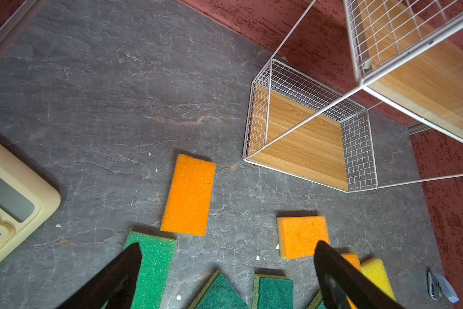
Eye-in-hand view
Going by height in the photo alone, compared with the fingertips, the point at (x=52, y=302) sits lower.
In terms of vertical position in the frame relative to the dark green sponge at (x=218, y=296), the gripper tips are further up.
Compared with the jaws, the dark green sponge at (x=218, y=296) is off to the left.
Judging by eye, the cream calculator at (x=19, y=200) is 8.2 inches from the camera.
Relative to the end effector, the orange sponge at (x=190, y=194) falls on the left.
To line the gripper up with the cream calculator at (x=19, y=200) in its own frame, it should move 9.7 inches to the left and 2.1 inches down.
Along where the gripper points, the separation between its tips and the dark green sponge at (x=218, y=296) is 3.3 inches.
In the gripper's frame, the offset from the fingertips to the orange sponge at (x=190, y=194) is 2.3 inches to the left, 4.0 inches down and 6.7 inches forward.
